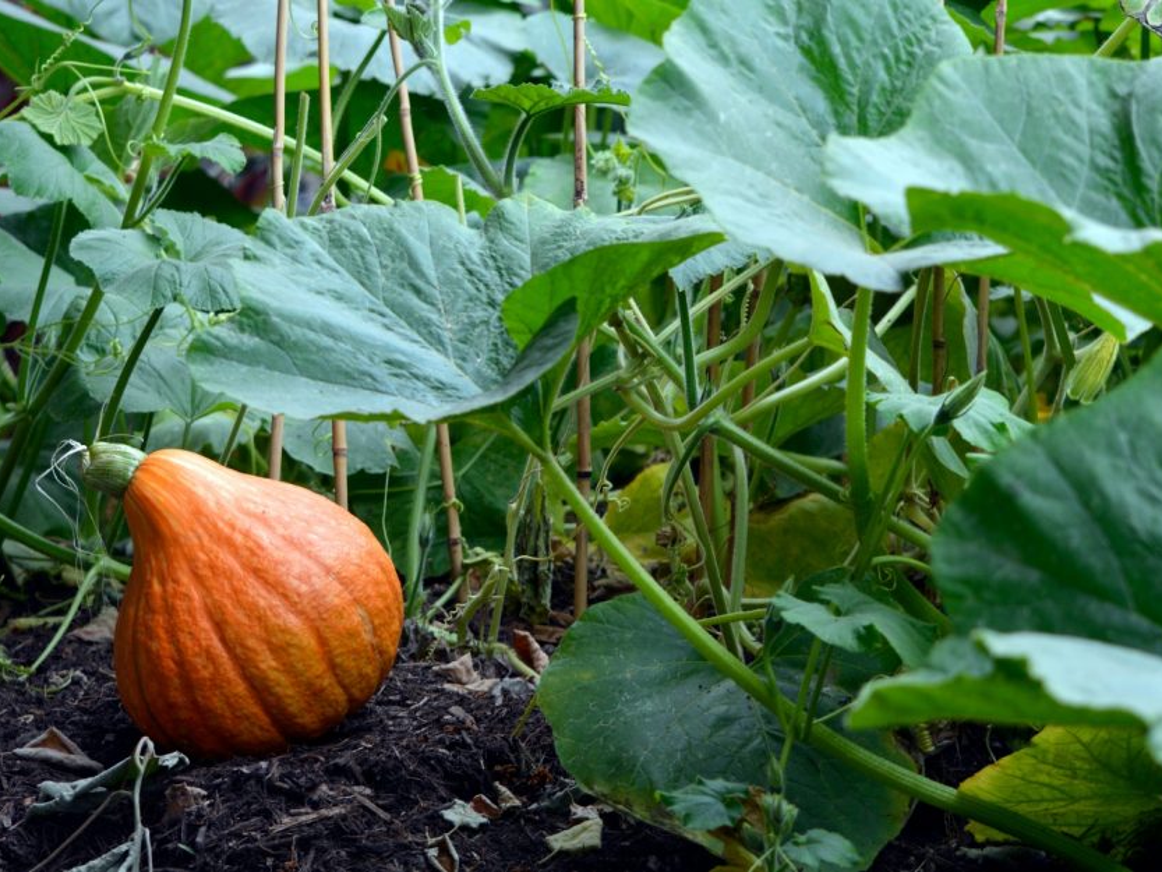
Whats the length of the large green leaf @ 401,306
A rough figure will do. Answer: Estimated 0.3m.
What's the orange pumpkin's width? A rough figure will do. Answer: It's about 0.2m across.
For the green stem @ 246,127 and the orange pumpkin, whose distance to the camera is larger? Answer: The green stem is the farther one.
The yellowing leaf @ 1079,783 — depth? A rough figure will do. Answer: Somewhere near 1.2m.
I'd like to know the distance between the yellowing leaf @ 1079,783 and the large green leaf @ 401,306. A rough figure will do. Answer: I'd say 0.5m.
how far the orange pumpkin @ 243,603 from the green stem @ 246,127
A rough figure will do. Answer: It comes to 0.5m.
